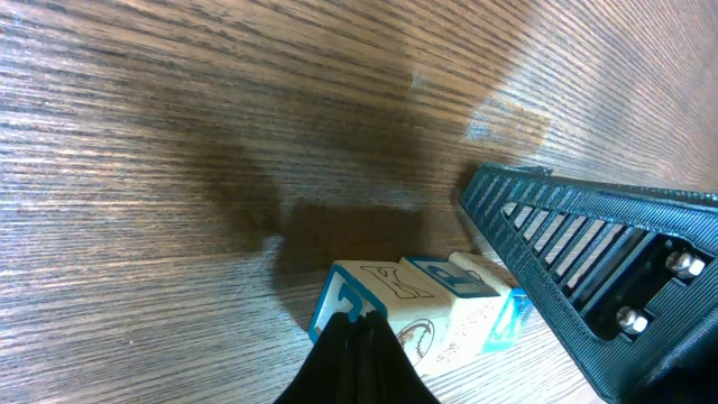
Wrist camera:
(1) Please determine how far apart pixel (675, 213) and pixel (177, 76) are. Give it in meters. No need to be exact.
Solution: Somewhere around 0.13 meters.
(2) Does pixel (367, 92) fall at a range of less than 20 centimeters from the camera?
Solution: yes
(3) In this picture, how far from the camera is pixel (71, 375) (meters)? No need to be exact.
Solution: I'd say 0.09 meters.
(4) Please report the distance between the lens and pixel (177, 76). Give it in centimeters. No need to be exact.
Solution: 8 centimeters or so.
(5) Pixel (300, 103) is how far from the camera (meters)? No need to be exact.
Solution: I'd estimate 0.09 meters.
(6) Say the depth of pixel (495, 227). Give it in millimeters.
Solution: Roughly 130 millimeters.
